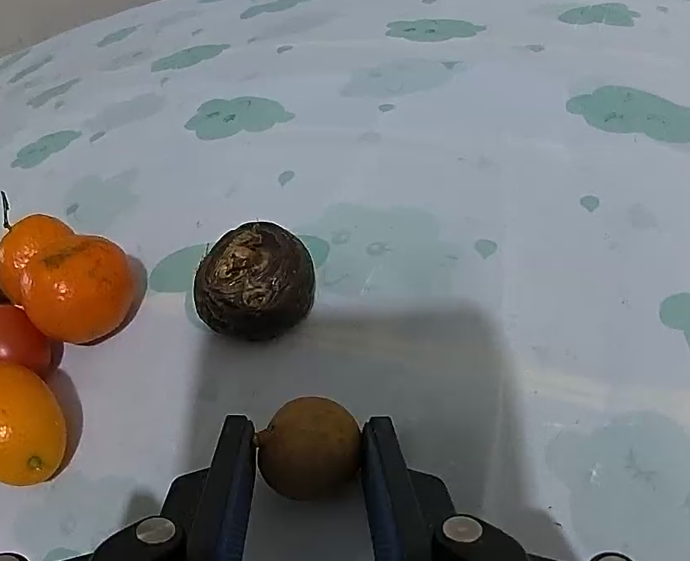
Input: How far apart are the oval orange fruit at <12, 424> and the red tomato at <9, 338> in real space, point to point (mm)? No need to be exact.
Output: 41
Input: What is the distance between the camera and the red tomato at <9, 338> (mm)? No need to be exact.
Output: 149
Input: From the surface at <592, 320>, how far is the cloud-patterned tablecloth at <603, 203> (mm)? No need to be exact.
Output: 55
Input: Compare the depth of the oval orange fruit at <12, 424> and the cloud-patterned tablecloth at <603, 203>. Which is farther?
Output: cloud-patterned tablecloth
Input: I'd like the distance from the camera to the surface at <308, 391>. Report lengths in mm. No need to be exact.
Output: 143
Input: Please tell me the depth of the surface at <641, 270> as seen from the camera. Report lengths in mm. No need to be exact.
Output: 147
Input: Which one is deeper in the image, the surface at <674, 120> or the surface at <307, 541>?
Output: surface at <674, 120>
